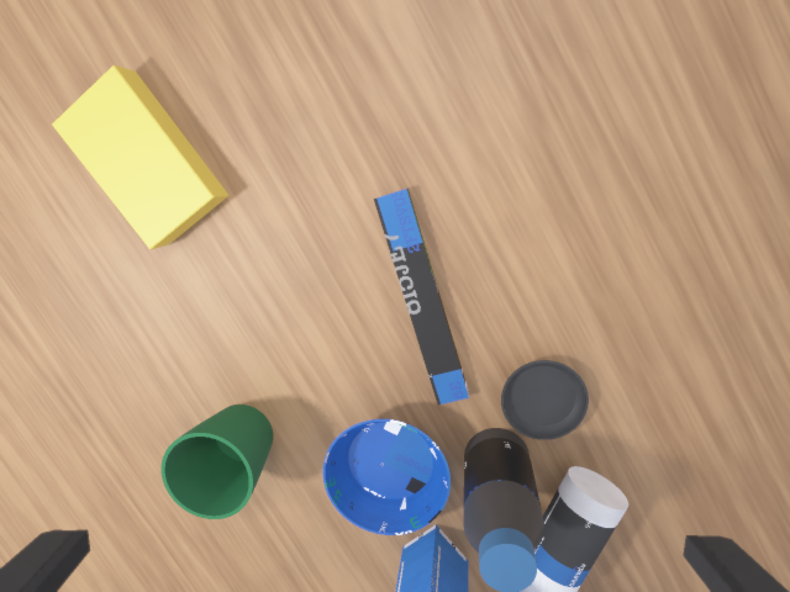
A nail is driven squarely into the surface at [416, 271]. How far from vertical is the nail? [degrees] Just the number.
0

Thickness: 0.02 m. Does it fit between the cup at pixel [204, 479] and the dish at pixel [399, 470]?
Yep

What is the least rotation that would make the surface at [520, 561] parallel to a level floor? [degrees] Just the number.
0

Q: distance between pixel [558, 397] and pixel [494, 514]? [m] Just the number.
0.11

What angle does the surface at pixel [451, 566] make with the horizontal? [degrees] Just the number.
90

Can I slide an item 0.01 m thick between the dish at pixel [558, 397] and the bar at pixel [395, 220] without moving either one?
Yep

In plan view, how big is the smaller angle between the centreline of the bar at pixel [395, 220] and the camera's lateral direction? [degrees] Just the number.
73

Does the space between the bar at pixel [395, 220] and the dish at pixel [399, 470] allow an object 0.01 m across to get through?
Yep

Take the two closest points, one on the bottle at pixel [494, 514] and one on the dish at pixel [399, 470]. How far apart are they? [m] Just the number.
0.01

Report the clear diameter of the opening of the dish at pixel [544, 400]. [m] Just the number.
0.06

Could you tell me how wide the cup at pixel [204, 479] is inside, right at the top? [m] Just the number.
0.06

